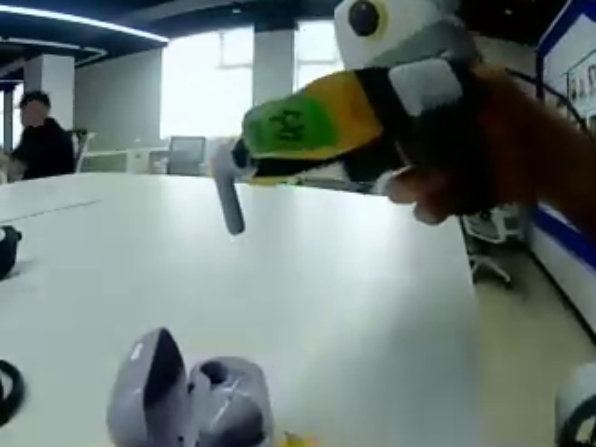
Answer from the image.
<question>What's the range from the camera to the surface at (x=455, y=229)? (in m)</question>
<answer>0.553 meters.</answer>
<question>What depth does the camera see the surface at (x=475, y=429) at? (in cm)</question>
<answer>13.6 centimeters.</answer>
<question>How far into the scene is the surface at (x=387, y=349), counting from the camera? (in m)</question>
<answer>0.200 meters.</answer>
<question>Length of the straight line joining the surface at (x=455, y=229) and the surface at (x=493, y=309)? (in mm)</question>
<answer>1952 millimeters.</answer>
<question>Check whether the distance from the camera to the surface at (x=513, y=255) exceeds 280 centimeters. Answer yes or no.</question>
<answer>Yes.</answer>
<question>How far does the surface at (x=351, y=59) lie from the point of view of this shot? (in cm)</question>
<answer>21.9 centimeters.</answer>
